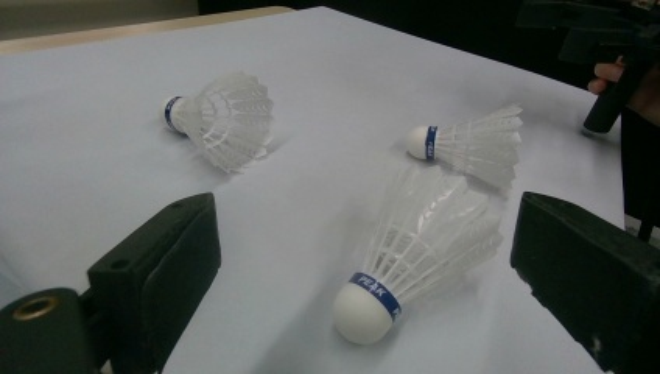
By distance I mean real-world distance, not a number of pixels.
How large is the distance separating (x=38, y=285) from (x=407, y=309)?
0.169 metres

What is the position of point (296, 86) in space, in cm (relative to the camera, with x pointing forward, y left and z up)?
(34.5, 3.5, 10.3)

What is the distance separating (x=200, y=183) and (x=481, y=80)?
1.265 ft

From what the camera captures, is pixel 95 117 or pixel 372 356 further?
pixel 95 117

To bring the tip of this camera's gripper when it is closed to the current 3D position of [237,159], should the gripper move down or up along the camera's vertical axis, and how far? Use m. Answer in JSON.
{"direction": "up", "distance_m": 0.026}

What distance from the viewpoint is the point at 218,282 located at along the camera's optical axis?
162 mm

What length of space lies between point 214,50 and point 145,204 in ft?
0.834

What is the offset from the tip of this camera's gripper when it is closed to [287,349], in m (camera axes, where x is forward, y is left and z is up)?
(0.029, 0.028, -0.062)

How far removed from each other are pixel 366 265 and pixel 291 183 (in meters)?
0.094

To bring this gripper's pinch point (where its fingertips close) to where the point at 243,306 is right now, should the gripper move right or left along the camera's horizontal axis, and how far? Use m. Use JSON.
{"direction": "left", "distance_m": 0.050}

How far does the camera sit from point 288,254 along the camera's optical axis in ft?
0.595

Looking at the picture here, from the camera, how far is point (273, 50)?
16.25 inches

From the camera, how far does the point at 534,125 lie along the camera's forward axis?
358 mm

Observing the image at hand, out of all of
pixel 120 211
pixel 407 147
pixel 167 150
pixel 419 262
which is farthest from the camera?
pixel 407 147

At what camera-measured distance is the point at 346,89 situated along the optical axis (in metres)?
0.356

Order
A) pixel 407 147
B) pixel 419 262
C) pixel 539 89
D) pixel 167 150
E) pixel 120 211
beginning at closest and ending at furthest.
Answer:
pixel 419 262 → pixel 120 211 → pixel 167 150 → pixel 407 147 → pixel 539 89

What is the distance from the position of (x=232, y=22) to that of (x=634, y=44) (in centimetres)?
44.4

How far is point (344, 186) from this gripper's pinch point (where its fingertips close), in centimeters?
11.9

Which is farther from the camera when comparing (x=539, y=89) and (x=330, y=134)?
(x=539, y=89)

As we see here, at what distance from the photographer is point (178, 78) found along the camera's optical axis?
1.048ft

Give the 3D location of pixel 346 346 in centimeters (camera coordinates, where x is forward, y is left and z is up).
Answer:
(14.8, -0.7, -7.0)

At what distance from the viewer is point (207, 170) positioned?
224 mm

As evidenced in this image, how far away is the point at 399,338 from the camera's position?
0.505 feet

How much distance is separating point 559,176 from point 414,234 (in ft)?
0.682

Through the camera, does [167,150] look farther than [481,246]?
Yes

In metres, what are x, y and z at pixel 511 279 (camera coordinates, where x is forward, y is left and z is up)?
(0.191, -0.103, -0.052)

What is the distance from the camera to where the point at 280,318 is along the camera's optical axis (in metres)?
0.153
